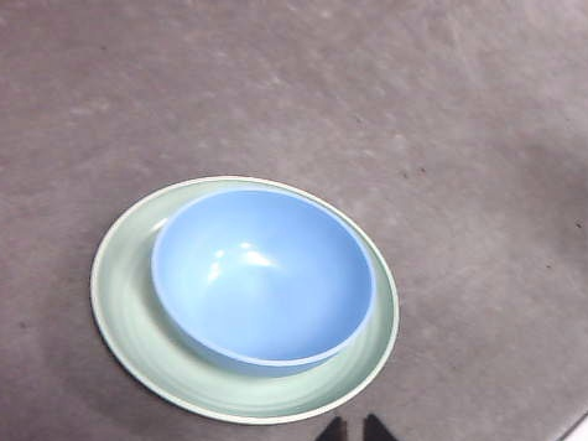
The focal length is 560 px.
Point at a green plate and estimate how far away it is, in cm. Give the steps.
Location: (139, 333)
Edges: (91, 271), (396, 328)
Span in pixels = sqrt((396 - 91)^2 + (328 - 271)^2) = 310 px
Real span: about 20.3 cm
Depth = focal length * real span / span in pixels = 560 * 20.3 / 310 = 36.7 cm
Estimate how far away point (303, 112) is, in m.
0.54
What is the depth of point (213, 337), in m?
0.36
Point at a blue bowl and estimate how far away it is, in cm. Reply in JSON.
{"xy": [263, 275], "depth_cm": 40.7}
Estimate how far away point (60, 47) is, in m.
0.50
